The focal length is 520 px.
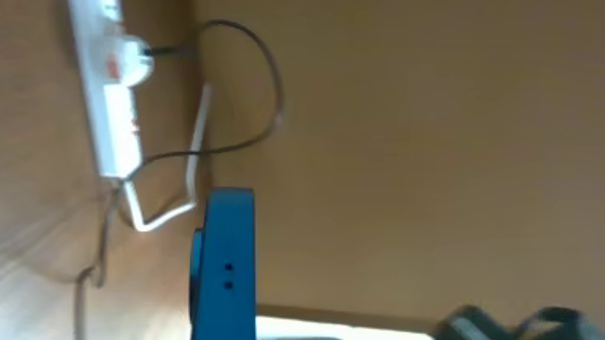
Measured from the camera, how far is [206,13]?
0.894 m

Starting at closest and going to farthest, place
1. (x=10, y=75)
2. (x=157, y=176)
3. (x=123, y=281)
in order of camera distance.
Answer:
1. (x=10, y=75)
2. (x=123, y=281)
3. (x=157, y=176)

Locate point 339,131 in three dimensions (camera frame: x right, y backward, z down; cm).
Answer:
(5.9, -90.2, -6.4)

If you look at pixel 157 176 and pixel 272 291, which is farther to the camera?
pixel 272 291

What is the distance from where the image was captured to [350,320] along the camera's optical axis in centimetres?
99.2

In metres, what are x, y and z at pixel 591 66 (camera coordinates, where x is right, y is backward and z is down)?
(0.412, -0.816, -0.148)

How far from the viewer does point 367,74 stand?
86.8 cm

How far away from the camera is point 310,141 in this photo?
915mm

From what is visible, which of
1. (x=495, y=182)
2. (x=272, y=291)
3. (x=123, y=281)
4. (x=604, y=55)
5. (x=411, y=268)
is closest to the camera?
(x=123, y=281)

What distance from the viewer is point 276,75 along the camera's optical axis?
89.7cm

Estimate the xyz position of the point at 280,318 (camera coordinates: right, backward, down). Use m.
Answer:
(-0.046, -1.029, 0.298)

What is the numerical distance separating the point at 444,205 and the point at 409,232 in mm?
75

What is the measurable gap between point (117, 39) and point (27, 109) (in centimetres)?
12.3

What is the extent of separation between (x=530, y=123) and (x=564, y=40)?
124 mm

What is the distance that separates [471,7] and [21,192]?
2.242 feet

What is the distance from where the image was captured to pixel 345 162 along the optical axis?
3.000ft

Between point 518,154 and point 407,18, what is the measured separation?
273mm

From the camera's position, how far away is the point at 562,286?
91.2 centimetres

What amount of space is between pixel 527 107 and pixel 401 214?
25.3cm

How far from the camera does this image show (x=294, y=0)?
0.861 m

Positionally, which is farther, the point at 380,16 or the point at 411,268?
the point at 411,268

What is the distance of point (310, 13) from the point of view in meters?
0.861

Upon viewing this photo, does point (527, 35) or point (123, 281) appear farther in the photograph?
point (527, 35)
